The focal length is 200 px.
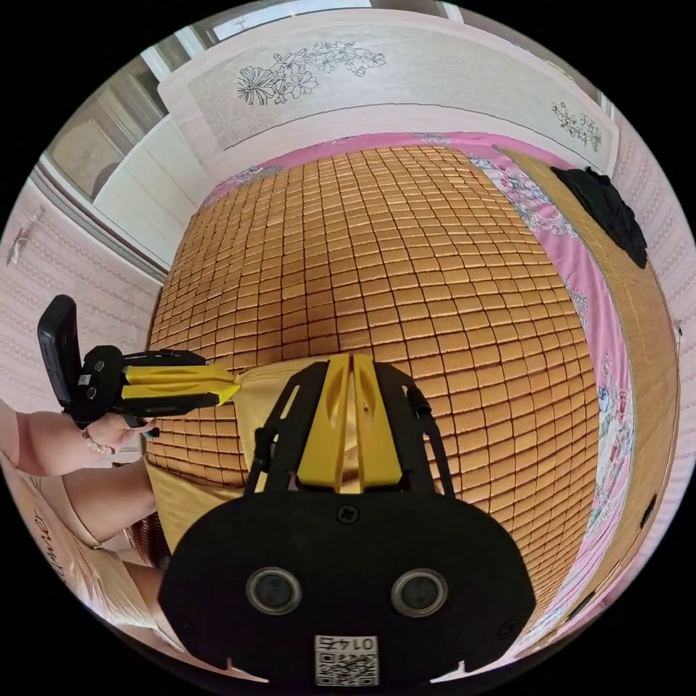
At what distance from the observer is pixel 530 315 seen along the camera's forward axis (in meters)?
0.202

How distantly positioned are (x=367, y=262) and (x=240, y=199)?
0.399 m

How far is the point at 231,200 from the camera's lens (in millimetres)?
369

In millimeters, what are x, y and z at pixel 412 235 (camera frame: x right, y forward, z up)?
(91, 254, 171)

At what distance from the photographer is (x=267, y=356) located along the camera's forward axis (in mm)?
243

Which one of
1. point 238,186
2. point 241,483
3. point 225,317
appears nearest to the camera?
point 241,483

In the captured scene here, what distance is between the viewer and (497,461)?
0.172 metres

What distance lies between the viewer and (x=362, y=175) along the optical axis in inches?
12.13

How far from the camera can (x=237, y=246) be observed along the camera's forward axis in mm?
308

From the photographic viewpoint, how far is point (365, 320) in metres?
0.233

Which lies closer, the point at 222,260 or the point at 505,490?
the point at 505,490

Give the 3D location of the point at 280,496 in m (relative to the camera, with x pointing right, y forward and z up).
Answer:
(-0.019, 0.046, -0.039)

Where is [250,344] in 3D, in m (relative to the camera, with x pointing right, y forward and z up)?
(-0.132, 0.251, 0.014)

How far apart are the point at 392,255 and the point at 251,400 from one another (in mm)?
259

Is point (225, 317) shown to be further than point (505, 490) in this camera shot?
Yes

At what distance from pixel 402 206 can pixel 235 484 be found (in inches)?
18.82

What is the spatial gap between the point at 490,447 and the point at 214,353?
0.377 m

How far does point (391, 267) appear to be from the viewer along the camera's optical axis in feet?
0.805

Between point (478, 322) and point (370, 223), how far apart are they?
0.212m

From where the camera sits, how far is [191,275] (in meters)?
0.322

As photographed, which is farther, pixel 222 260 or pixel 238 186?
pixel 238 186

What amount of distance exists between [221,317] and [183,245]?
33.2 centimetres

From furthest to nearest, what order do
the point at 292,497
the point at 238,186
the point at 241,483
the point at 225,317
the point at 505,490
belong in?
the point at 238,186
the point at 225,317
the point at 241,483
the point at 505,490
the point at 292,497
